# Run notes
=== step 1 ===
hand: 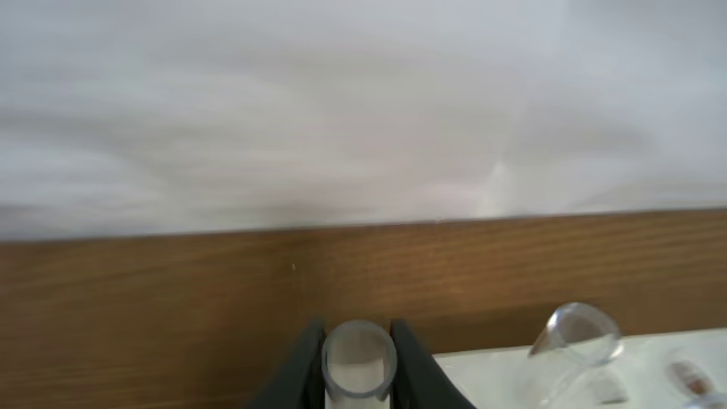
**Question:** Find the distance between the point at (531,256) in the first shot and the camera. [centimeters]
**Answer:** 27.6 centimeters

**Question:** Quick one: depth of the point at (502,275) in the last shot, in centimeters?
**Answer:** 26.4 centimeters

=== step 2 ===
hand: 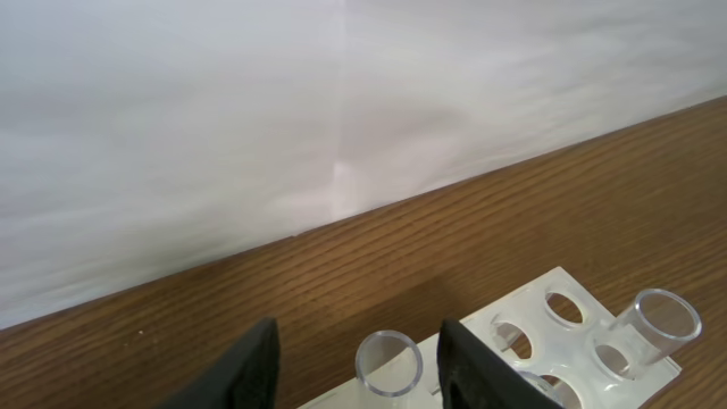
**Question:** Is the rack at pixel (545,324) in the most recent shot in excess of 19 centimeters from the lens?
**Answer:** no

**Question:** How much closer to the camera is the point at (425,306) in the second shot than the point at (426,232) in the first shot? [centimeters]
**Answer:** 4.4 centimeters

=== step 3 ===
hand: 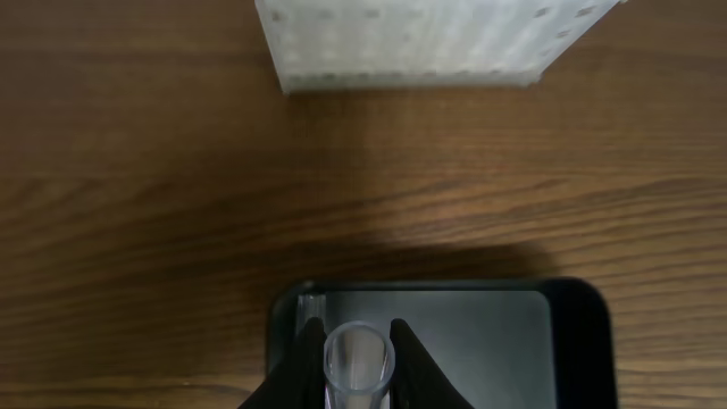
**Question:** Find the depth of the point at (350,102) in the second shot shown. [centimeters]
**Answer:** 23.1 centimeters

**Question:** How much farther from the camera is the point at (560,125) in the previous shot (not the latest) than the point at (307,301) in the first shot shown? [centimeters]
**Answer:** 11.1 centimeters

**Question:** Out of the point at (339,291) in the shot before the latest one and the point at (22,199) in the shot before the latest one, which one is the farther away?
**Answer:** the point at (339,291) in the shot before the latest one

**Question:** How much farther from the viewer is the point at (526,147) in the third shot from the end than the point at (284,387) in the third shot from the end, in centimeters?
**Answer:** 18.8 centimeters

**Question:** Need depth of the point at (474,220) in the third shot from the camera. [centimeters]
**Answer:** 24.6 centimeters

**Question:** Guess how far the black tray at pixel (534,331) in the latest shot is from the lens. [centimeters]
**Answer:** 23.5 centimeters

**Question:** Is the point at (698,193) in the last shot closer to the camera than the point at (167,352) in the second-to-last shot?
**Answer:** no

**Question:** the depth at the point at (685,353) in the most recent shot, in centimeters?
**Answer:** 24.0 centimeters

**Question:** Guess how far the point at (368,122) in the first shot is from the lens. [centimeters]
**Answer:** 23.0 centimeters

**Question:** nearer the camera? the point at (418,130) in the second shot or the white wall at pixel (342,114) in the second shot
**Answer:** the white wall at pixel (342,114) in the second shot

